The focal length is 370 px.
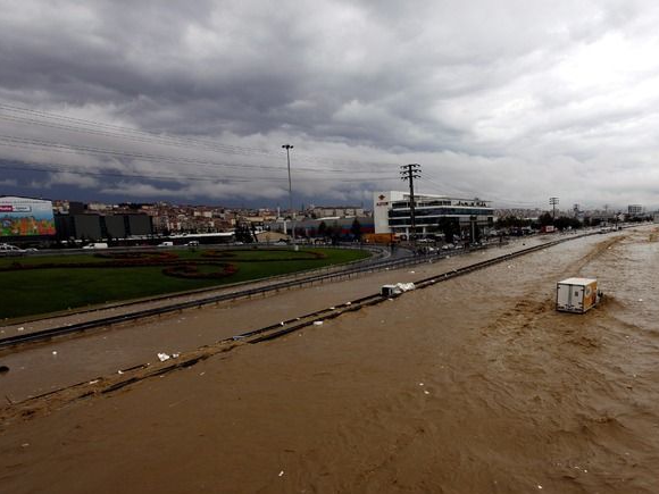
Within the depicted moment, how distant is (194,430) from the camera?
35.0ft

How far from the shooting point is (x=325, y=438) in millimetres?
9893

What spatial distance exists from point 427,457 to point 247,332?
13.9m

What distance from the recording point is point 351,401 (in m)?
12.0

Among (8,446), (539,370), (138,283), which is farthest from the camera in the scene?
(138,283)

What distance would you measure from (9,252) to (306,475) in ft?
218

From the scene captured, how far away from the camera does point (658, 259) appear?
151 feet

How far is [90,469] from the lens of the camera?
926 cm

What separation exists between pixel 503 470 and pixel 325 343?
10.9m

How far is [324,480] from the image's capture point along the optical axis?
27.0 ft

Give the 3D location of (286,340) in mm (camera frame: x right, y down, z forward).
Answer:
(-2072, 4675, 18835)

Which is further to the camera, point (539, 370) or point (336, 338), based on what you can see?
point (336, 338)

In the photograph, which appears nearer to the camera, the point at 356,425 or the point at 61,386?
the point at 356,425

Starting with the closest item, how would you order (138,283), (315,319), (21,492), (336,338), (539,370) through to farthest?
1. (21,492)
2. (539,370)
3. (336,338)
4. (315,319)
5. (138,283)

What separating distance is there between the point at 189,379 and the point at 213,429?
163 inches

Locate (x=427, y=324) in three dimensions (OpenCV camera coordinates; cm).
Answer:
(563, 442, 2088)

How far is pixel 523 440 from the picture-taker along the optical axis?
30.1 feet

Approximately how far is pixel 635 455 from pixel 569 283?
50.9 feet

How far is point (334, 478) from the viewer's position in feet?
27.2

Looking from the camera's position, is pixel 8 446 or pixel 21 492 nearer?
pixel 21 492

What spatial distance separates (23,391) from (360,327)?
47.1 ft

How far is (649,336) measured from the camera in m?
16.7

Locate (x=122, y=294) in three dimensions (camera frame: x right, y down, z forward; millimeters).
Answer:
(-16583, 3882, 31358)
